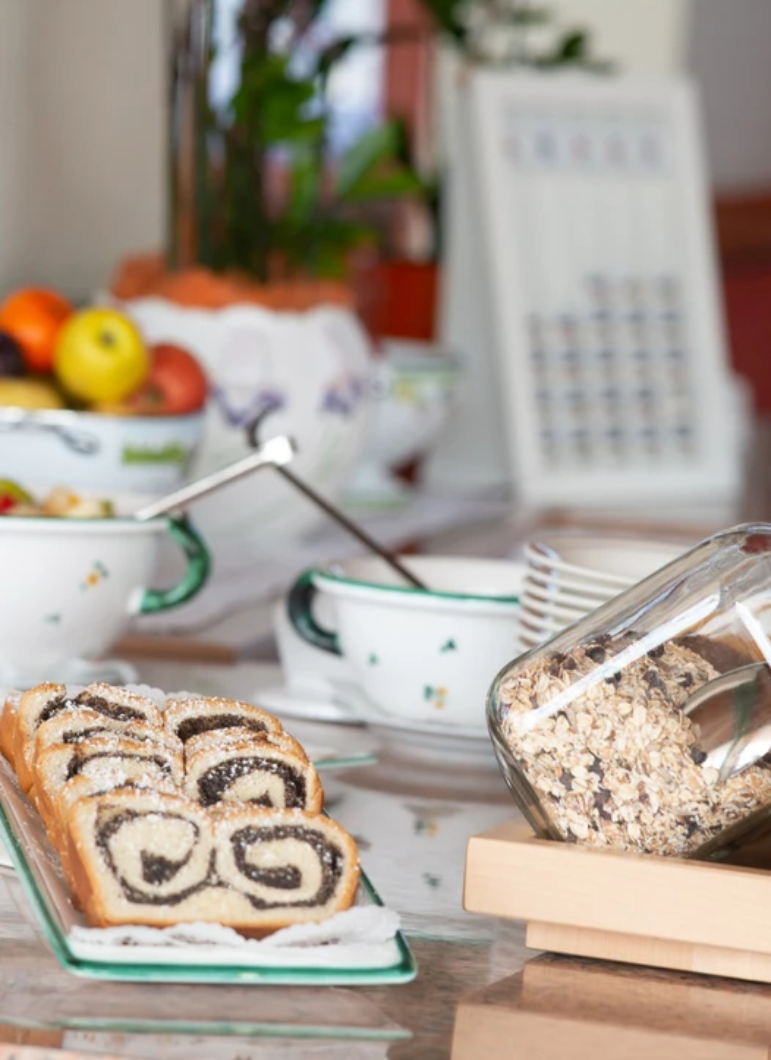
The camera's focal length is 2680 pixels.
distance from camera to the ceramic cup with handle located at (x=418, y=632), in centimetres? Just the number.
141.6
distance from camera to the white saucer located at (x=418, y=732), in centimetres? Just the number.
145.0
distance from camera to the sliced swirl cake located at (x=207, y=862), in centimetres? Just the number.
106.2
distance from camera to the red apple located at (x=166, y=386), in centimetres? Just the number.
191.9
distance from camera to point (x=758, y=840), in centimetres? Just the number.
116.3
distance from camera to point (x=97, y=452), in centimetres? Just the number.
180.6
